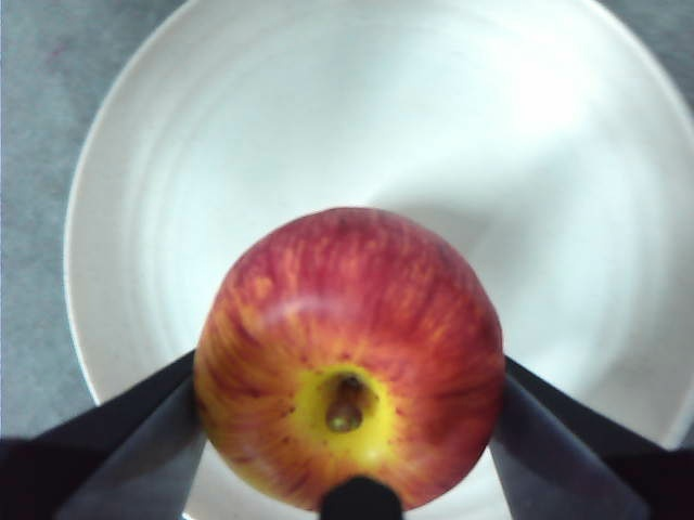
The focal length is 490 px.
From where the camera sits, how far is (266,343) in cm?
8.9

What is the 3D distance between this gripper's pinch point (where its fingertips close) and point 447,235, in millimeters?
59

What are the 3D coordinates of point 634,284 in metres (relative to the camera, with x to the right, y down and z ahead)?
(0.090, 0.008, 0.159)

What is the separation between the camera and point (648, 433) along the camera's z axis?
157mm

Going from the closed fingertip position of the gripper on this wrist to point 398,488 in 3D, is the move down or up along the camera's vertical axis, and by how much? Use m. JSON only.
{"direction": "down", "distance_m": 0.019}

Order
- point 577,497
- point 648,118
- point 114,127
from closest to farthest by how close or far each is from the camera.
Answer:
1. point 577,497
2. point 648,118
3. point 114,127

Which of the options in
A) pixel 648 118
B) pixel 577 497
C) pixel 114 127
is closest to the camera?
pixel 577 497

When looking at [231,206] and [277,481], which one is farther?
[231,206]

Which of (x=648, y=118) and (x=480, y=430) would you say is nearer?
(x=480, y=430)

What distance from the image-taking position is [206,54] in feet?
0.60

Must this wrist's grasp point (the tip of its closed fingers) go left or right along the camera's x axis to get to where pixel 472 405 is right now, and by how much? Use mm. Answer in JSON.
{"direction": "right", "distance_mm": 22}

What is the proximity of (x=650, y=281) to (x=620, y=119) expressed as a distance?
0.175 feet

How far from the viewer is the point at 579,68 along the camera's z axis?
163 millimetres

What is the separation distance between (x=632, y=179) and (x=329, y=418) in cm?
12.8

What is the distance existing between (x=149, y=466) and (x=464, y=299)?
6.7 centimetres

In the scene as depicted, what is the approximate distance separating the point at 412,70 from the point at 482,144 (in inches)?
1.42

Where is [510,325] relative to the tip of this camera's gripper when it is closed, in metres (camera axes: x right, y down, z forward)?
(0.052, -0.003, 0.031)

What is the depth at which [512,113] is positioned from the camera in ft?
0.55

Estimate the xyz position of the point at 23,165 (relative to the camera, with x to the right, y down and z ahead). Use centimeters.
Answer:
(-13.5, -3.8, 19.9)

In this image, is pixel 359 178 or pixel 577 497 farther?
pixel 359 178

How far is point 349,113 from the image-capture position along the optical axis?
0.18 meters

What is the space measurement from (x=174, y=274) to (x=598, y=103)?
16.1 centimetres

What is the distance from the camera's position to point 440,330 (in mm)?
90

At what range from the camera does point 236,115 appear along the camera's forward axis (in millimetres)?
184

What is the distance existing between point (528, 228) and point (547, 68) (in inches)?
2.12

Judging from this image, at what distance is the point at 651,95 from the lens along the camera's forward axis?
15.9 centimetres

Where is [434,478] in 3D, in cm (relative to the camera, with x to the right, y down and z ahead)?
(1.5, 4.3, 9.6)
